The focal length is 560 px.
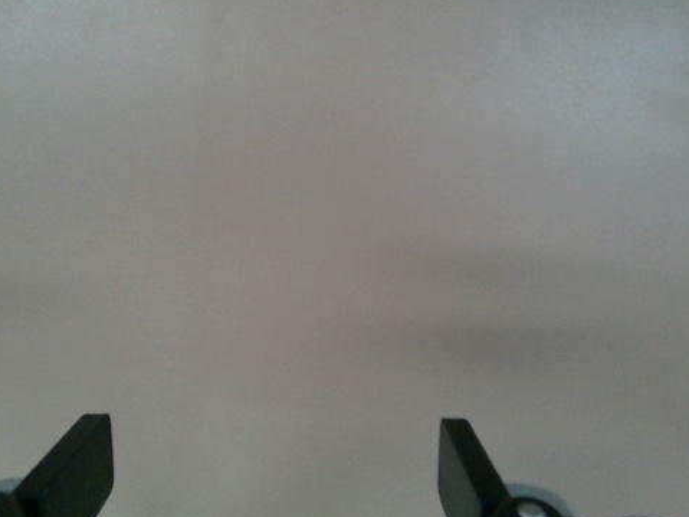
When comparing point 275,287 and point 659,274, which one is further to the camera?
point 659,274

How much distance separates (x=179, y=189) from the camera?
1.857 ft

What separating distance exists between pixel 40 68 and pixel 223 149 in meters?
0.19

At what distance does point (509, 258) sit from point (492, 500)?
530 mm

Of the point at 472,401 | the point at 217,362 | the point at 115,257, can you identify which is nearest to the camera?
the point at 115,257

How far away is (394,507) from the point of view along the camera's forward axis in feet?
2.29

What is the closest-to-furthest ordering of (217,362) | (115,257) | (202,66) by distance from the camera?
(202,66) → (115,257) → (217,362)

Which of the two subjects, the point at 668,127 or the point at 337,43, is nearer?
the point at 337,43

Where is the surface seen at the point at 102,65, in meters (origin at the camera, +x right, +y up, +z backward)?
(-0.238, 0.190, -0.525)

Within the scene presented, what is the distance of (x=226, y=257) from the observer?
591 mm

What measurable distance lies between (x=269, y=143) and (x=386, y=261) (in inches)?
7.00

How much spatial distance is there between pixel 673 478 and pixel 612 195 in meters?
0.38

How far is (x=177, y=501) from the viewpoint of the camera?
0.67m

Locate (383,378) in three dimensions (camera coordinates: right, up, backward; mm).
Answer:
(43, -136, -648)

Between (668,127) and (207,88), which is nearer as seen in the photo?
(207,88)

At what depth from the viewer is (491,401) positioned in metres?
0.67

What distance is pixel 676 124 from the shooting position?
0.60 metres

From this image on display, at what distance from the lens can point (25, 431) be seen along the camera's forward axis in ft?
2.04

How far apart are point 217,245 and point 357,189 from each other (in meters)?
0.16

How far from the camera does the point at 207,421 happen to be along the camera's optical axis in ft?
2.10

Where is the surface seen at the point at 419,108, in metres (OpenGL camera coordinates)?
(0.076, 0.154, -0.569)

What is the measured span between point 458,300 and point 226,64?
1.159 feet

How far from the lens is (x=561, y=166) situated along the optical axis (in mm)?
601
